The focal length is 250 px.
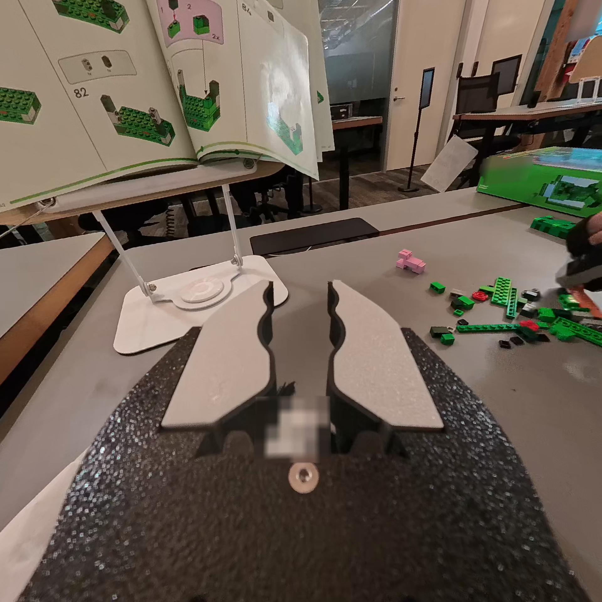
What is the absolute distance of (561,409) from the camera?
20.3 centimetres

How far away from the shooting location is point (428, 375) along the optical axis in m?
0.076

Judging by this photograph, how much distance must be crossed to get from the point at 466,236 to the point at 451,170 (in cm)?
262.1

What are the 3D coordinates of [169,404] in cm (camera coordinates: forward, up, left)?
(6.7, -2.7, 3.5)

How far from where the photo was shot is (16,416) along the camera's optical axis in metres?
0.242

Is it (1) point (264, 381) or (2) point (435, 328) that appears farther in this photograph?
(2) point (435, 328)

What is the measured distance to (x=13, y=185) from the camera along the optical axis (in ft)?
0.697

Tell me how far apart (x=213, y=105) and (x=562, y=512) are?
39.1cm

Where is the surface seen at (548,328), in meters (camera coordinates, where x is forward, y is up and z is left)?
(0.270, -0.030, -0.264)

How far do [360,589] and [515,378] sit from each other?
26.7cm

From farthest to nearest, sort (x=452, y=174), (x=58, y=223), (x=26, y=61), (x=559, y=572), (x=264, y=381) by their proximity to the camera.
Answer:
(x=452, y=174), (x=58, y=223), (x=26, y=61), (x=264, y=381), (x=559, y=572)

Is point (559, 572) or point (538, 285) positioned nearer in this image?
point (559, 572)

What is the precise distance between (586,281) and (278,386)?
1.148 ft

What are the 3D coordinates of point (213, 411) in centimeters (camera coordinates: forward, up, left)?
(6.5, -2.9, 2.3)

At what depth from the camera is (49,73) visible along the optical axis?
205 mm

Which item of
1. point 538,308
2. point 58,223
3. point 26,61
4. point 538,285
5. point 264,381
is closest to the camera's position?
point 264,381

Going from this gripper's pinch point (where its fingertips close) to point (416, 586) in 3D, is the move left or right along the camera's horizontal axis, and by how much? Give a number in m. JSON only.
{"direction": "right", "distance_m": 0.017}

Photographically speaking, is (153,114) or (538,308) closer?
(153,114)

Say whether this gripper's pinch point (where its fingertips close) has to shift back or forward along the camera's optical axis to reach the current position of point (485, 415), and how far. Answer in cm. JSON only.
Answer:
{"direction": "back", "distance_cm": 7.9}

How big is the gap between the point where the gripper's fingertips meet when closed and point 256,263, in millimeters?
310

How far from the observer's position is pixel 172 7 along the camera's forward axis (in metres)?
0.214

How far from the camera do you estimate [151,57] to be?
0.231 metres

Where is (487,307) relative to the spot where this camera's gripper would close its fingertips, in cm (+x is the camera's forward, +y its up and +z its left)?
(16.1, -1.7, -22.5)

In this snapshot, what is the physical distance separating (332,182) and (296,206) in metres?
1.850

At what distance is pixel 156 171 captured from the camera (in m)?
0.256

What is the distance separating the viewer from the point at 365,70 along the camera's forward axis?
3.209 metres

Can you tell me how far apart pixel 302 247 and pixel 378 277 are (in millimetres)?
169
